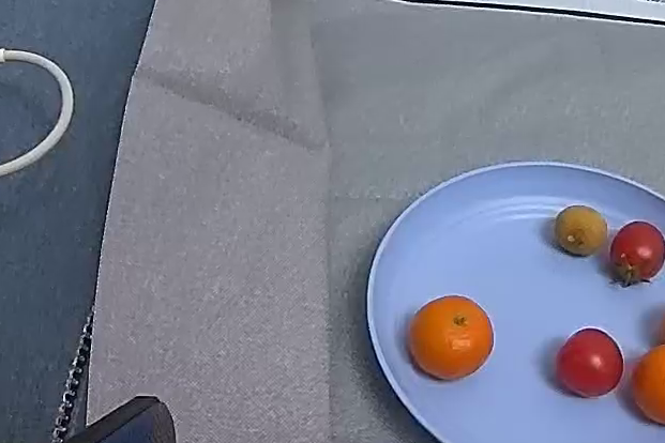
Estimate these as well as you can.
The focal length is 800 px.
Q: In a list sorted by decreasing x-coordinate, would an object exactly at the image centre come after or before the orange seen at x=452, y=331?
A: after
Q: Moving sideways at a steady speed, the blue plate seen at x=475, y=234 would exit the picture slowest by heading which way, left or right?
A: left
